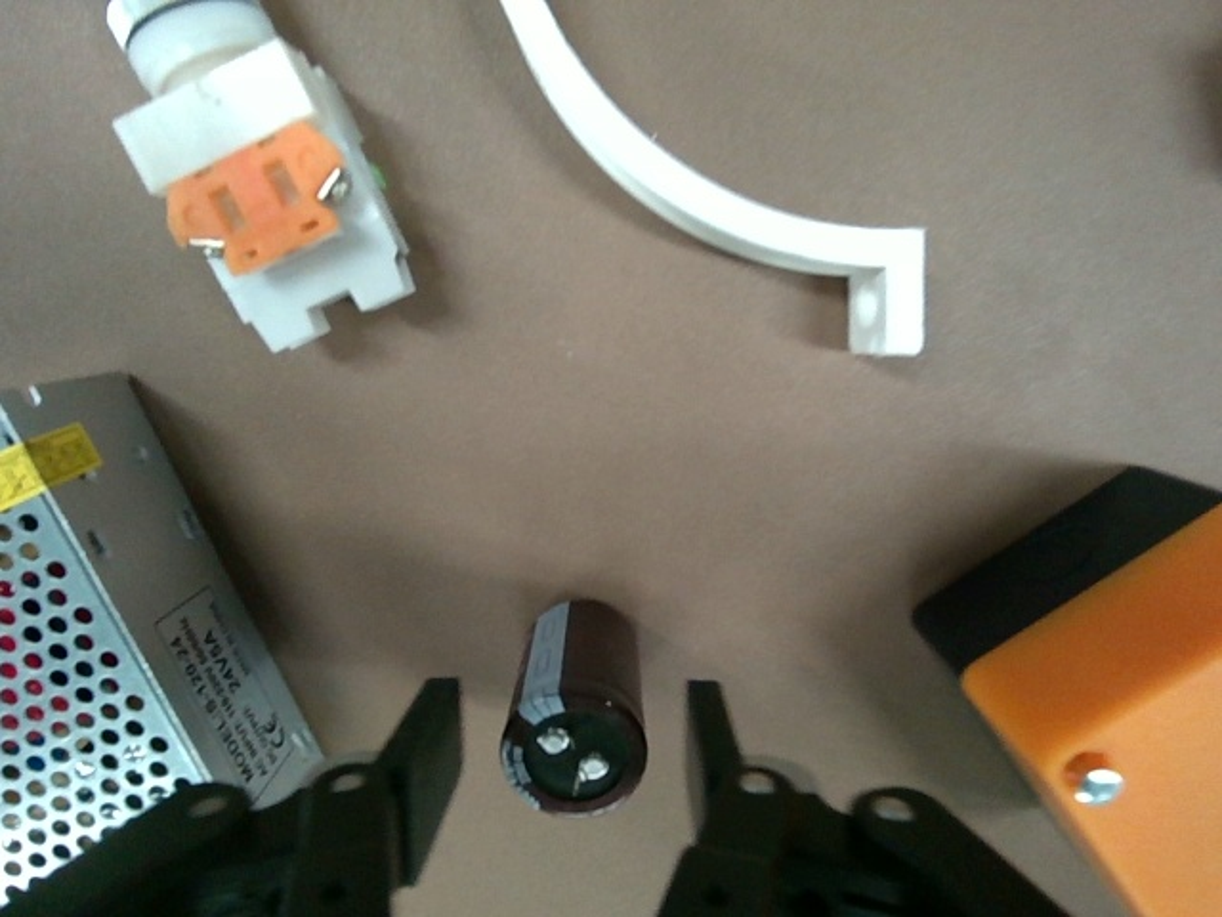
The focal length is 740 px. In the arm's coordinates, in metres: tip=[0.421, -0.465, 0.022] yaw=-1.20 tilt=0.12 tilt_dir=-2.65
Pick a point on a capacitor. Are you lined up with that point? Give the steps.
Capacitor: pixel (573, 707)
Where the gripper would land: (570, 746)
Error right in the picture ≈ 0.002 m
Error up in the picture ≈ 0.020 m
Picture right, in the arm's axes = (cos(yaw), sin(yaw)) = (cos(-1.20), sin(-1.20)) = (0.362, -0.932)
Picture up, in the arm's axes = (-sin(yaw), cos(yaw)) = (0.932, 0.362)
Move = error right * picture right + error up * picture up = 0.002 * (0.362, -0.932) + 0.020 * (0.932, 0.362) = (0.019, 0.005) m
Goal = tip + move = (0.421, -0.465) + (0.019, 0.005) = (0.440, -0.460) m
Length of the move = sqrt(0.019^2 + 0.005^2) = 0.01965 m
Lined up (within 0.02 m)? 0.01965 < 0.02, so yes
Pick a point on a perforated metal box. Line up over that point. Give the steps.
Perforated metal box: pixel (115, 650)
Where the gripper would land: (570, 746)
Error right in the picture ≈ -0.090 m
Error up in the picture ≈ 0.030 m
Picture right, in the arm's axes = (cos(yaw), sin(yaw)) = (cos(-1.20), sin(-1.20)) = (0.362, -0.932)
Picture up, in the arm's axes = (-sin(yaw), cos(yaw)) = (0.932, 0.362)
Move = error right * picture right + error up * picture up = -0.090 * (0.362, -0.932) + 0.030 * (0.932, 0.362) = (-0.005, 0.095) m
Goal = tip + move = (0.421, -0.465) + (-0.005, 0.095) = (0.416, -0.370) m
Length of the move = sqrt((-0.005)^2 + 0.095^2) = 0.095 m
Lined up already (within 0.02 m)? 0.095 >= 0.02, so no
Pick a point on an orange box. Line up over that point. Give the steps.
Orange box: pixel (1098, 671)
Where the gripper would land: (570, 746)
Error right in the picture ≈ 0.103 m
Error up in the picture ≈ 0.027 m
Picture right, in the arm's axes = (cos(yaw), sin(yaw)) = (cos(-1.20), sin(-1.20)) = (0.362, -0.932)
Picture up, in the arm's axes = (-sin(yaw), cos(yaw)) = (0.932, 0.362)
Move = error right * picture right + error up * picture up = 0.103 * (0.362, -0.932) + 0.027 * (0.932, 0.362) = (0.062, -0.086) m
Goal = tip + move = (0.421, -0.465) + (0.062, -0.086) = (0.483, -0.551) m
Length of the move = sqrt(0.062^2 + (-0.086)^2) = 0.106 m
Lined up already (within 0.02 m)? 0.106 >= 0.02, so no
